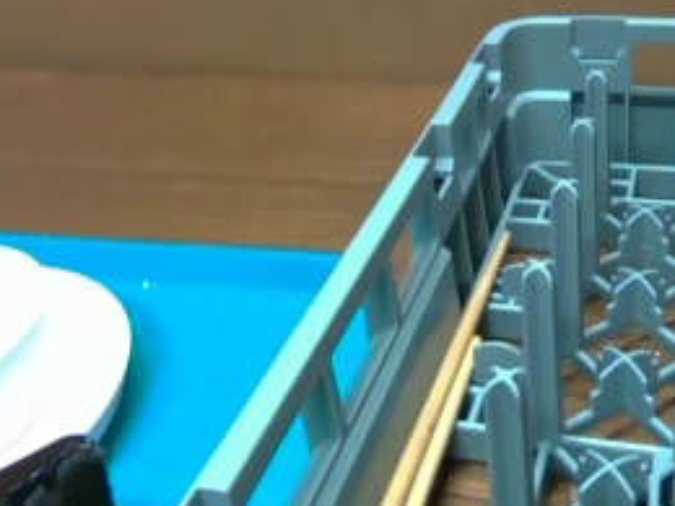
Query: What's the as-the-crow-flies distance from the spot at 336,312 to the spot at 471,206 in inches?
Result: about 6.0 inches
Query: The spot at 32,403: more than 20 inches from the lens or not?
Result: no
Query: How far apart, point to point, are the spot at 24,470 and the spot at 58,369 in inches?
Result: about 11.2 inches
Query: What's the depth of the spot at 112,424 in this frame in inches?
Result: about 15.0 inches
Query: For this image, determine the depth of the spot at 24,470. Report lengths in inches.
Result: about 3.6 inches
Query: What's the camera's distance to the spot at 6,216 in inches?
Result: about 22.1 inches
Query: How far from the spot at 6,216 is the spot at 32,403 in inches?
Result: about 9.5 inches
